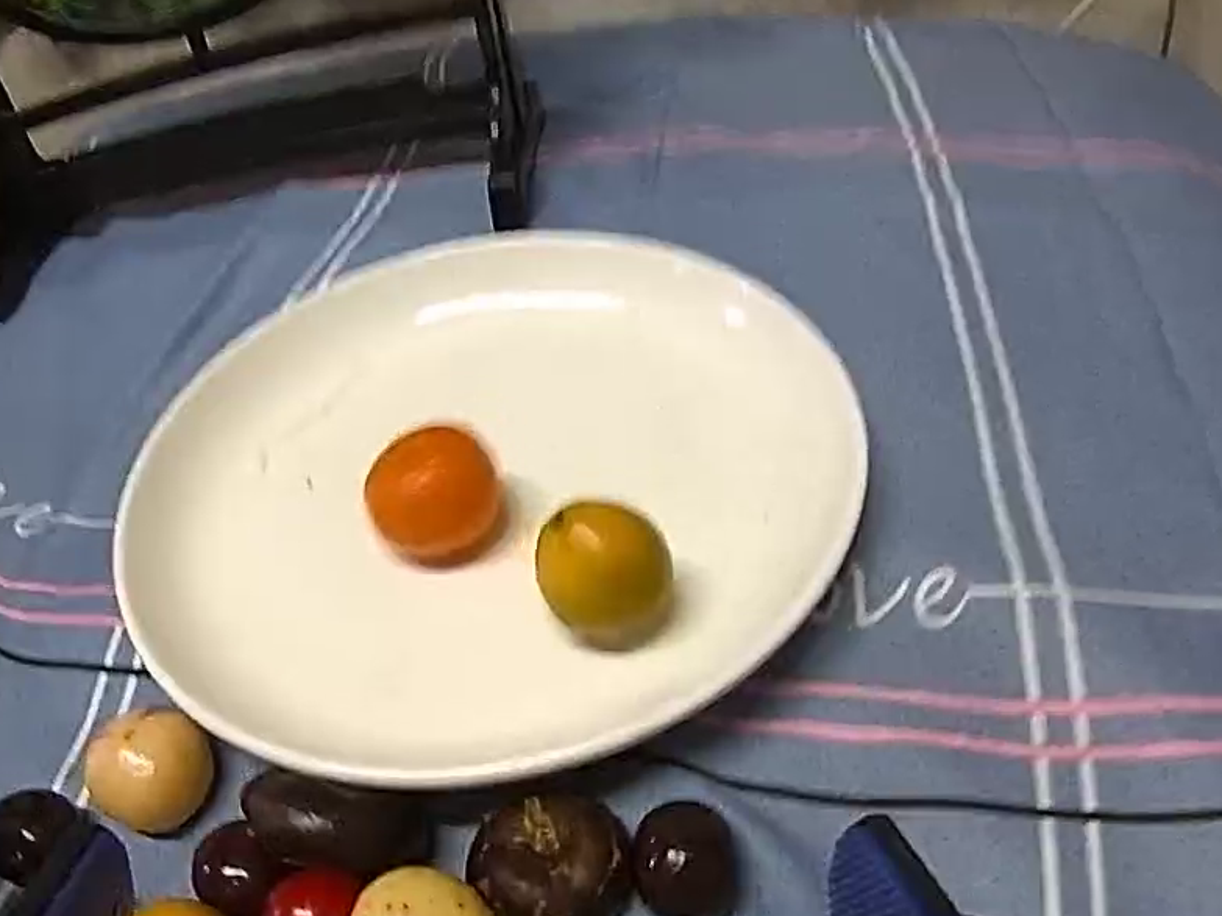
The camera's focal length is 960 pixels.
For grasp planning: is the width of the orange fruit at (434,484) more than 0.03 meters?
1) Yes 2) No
1)
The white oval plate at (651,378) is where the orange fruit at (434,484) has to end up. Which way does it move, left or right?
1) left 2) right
2)
